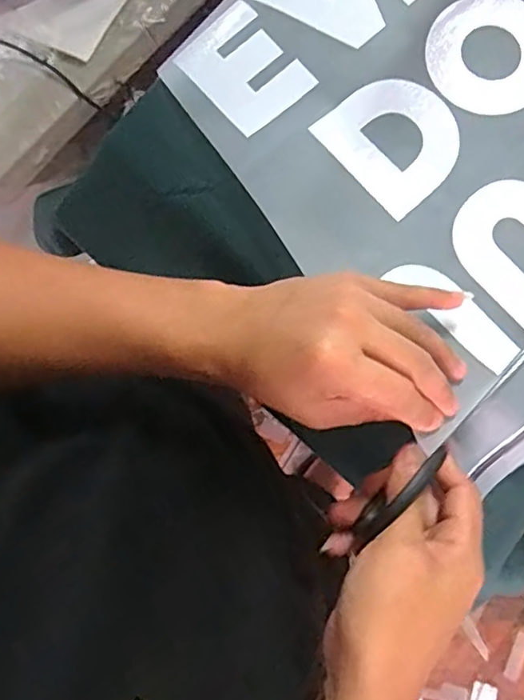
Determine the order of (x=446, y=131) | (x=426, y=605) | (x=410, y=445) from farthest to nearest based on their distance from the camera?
(x=446, y=131) → (x=410, y=445) → (x=426, y=605)

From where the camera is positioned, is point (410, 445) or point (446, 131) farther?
point (446, 131)

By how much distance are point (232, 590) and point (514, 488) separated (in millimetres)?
185

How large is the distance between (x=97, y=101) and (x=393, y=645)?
1.771 ft

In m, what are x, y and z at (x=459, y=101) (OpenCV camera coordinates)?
(0.146, -0.183, 0.397)

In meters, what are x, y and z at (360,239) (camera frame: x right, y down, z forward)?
(0.070, -0.078, 0.403)

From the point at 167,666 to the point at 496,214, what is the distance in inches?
12.47

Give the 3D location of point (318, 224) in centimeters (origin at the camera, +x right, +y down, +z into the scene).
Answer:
(4.0, -8.9, 40.6)

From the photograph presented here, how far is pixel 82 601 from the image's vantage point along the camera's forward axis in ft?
0.927

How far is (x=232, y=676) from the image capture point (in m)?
0.307

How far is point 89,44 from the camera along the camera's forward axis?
0.576m

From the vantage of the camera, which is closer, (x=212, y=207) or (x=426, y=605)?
(x=426, y=605)

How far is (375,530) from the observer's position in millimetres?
331

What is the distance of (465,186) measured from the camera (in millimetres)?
394

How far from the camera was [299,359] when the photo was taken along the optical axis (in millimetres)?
304

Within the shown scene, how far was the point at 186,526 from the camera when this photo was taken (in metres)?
0.367

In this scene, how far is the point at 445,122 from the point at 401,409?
0.220 meters

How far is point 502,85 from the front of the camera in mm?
391

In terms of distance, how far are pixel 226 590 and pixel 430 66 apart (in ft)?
1.192

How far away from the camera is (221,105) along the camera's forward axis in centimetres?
41.6

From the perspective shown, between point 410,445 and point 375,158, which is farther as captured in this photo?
point 375,158

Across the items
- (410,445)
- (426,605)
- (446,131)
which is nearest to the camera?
(426,605)

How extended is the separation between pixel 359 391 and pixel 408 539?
0.253 ft
